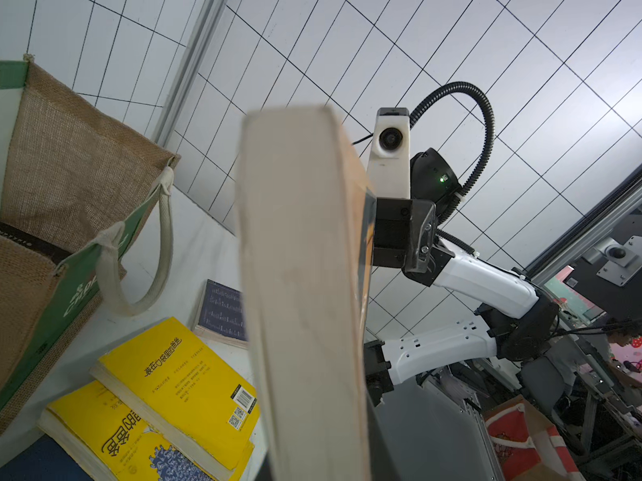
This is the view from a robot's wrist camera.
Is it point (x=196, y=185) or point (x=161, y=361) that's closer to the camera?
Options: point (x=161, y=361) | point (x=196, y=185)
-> point (x=161, y=361)
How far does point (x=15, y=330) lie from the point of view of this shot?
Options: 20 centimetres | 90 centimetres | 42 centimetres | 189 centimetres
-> 20 centimetres
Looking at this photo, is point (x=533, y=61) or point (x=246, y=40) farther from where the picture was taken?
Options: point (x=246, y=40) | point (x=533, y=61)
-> point (x=246, y=40)
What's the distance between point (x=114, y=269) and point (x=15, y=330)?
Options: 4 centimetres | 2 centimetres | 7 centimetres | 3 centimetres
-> 7 centimetres
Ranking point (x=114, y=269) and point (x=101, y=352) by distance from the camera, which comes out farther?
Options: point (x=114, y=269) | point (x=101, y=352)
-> point (x=101, y=352)
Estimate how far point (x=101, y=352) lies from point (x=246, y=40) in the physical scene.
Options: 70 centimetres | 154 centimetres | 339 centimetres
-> 70 centimetres
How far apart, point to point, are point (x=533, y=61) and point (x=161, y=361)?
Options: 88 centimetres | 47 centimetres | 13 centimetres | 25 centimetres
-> 88 centimetres
